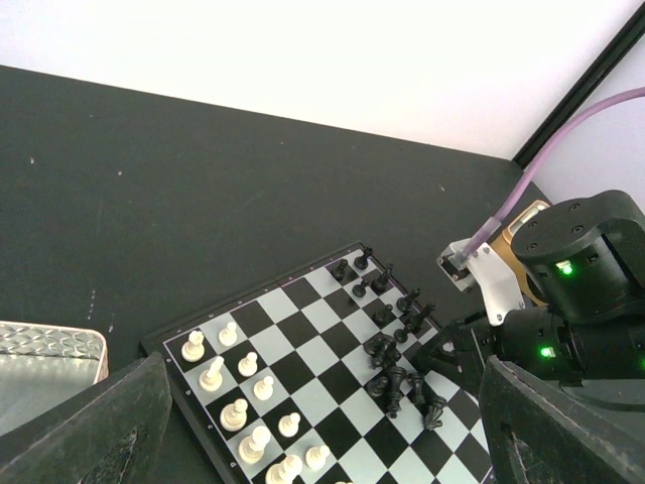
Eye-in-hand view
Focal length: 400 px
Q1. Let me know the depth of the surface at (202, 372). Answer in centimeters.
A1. Roughly 32.0 centimeters.

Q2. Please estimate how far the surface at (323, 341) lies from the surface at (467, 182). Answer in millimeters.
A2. Roughly 522 millimeters.

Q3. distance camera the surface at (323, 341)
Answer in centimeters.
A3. Roughly 38.3 centimeters.

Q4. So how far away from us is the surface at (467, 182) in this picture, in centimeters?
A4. Roughly 76.7 centimeters.

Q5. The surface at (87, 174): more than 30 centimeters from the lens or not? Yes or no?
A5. Yes.

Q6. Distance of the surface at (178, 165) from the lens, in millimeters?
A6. Roughly 503 millimeters.

